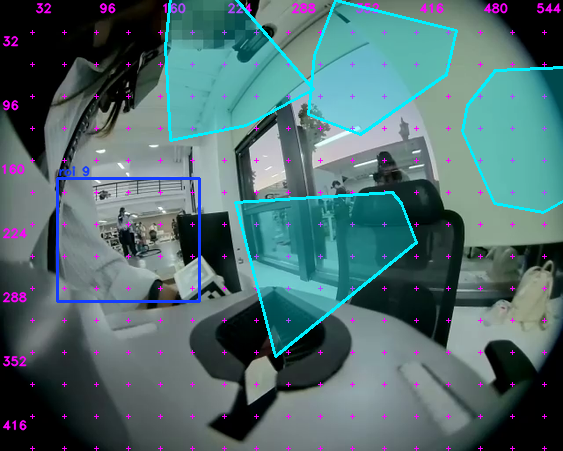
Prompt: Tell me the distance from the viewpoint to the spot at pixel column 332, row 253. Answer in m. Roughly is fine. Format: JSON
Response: {"value_m": 1.0}

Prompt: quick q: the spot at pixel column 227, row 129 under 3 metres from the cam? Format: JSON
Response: {"value": true}

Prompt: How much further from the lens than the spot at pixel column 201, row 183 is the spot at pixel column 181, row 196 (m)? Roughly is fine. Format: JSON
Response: {"value_m": 3.9}

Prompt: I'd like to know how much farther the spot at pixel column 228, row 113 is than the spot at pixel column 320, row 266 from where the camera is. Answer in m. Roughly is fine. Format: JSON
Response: {"value_m": 0.5}

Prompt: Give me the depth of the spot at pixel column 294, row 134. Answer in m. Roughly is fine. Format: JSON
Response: {"value_m": 1.0}

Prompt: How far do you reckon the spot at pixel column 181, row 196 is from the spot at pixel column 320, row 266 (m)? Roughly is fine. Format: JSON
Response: {"value_m": 8.0}

